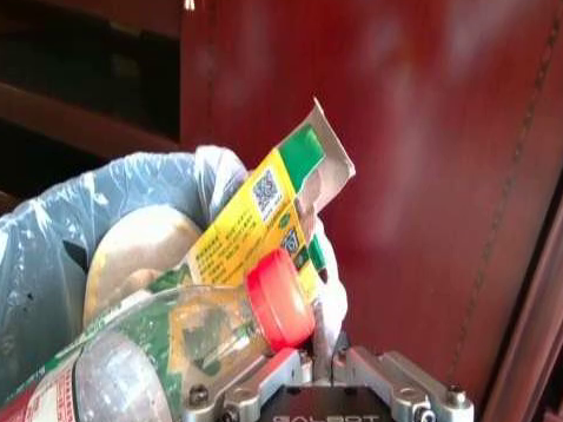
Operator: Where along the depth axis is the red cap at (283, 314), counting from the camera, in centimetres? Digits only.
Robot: 15.4
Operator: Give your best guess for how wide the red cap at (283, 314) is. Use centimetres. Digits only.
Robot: 2.0
